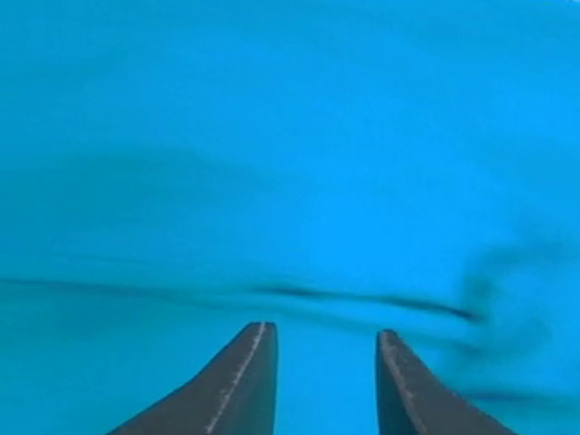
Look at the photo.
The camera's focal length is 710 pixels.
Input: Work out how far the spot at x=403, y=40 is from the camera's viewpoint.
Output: 0.231 m.
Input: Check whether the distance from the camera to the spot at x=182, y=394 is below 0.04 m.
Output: No.
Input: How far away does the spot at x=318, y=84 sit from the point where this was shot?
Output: 0.228 m.
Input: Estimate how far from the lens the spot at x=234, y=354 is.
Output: 0.124 m.
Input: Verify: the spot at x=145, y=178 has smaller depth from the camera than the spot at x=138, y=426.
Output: No.
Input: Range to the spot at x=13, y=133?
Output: 0.217 m.
